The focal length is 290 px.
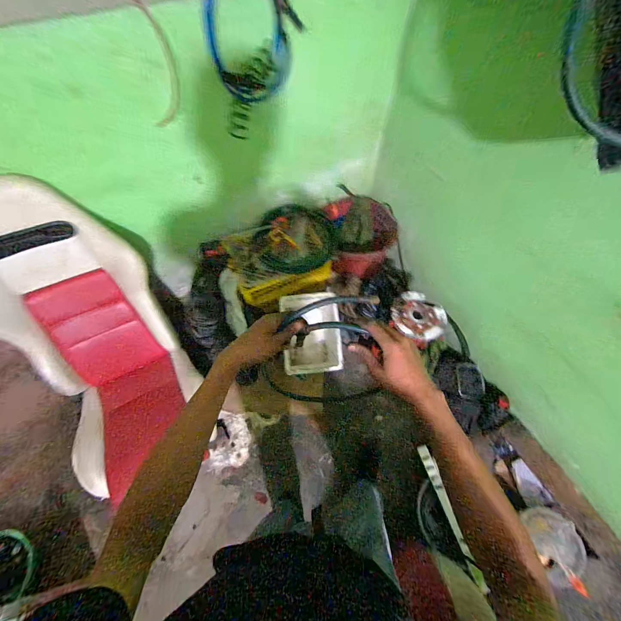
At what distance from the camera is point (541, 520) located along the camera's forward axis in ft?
3.482

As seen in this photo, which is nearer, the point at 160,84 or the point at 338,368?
the point at 160,84

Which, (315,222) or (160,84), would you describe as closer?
(160,84)

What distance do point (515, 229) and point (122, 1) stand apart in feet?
4.527

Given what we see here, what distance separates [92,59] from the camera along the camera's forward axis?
794mm

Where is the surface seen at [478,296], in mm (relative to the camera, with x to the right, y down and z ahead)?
(772, -66, 1337)

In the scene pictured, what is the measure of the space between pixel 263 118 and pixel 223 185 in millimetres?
306

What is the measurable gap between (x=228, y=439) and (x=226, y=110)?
129.8 cm

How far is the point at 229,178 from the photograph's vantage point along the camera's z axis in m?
1.237

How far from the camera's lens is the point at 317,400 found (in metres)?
1.332

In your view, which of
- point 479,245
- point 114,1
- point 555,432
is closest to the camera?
point 114,1

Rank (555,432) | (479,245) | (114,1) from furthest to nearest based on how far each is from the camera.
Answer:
(479,245)
(555,432)
(114,1)

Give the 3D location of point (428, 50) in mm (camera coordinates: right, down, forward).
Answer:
(413, -908, 1018)

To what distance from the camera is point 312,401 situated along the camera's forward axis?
1337 millimetres

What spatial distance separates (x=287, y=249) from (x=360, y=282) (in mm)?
387

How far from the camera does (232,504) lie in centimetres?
119.5

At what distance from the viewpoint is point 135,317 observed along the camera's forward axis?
125.4cm

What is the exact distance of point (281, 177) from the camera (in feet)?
4.364

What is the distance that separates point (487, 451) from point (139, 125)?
6.136 ft

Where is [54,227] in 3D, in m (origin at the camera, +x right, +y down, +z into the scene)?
(-0.822, -0.266, 0.936)

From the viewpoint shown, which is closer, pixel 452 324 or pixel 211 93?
pixel 211 93

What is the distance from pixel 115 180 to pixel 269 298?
2.410 feet

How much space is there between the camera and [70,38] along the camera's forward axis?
29.49 inches
